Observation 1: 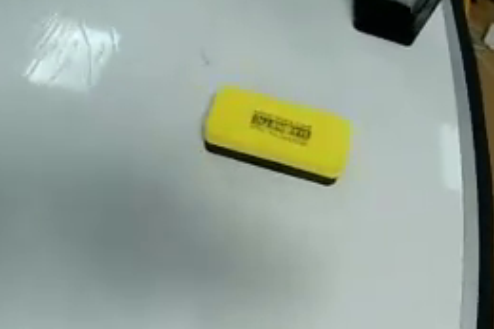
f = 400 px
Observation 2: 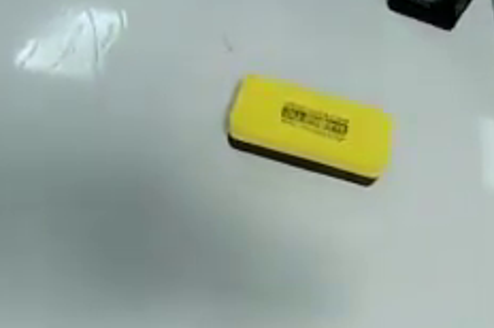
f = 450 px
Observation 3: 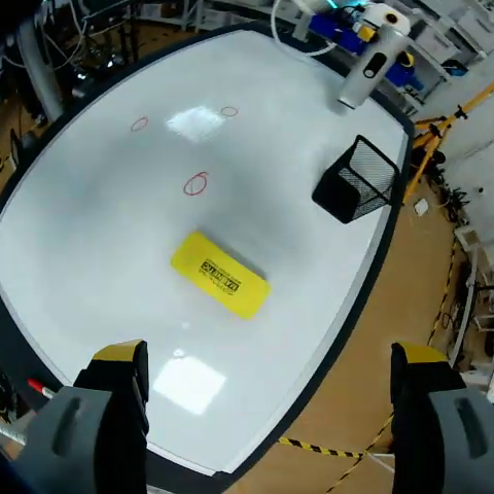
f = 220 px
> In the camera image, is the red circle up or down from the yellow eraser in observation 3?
up
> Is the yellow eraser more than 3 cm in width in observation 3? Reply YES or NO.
YES
